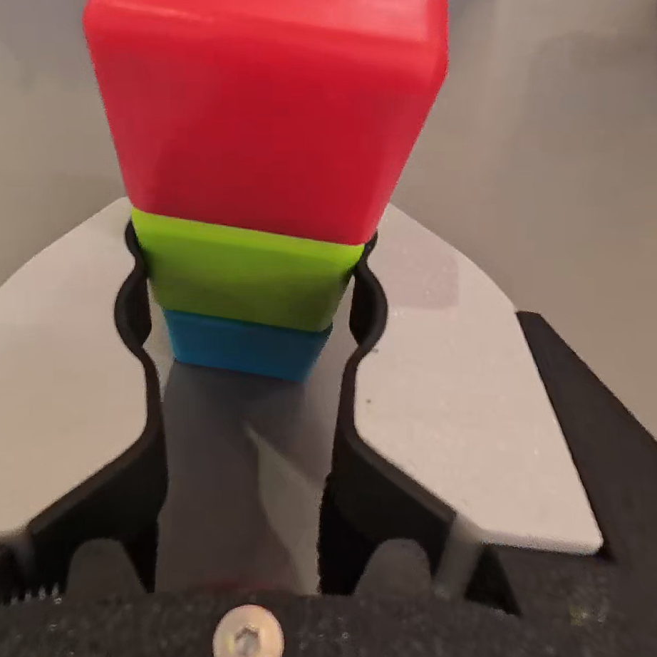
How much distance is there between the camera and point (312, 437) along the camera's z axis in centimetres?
17.0

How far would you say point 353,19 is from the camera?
59 millimetres

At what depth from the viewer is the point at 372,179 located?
3.08 inches

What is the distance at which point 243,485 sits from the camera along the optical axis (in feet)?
0.533

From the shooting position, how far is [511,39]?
244mm
